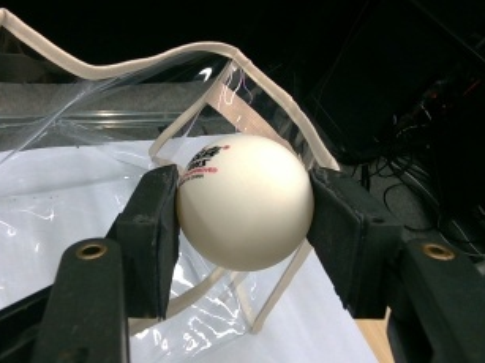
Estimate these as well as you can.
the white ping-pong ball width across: 37 millimetres
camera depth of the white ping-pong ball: 86 millimetres
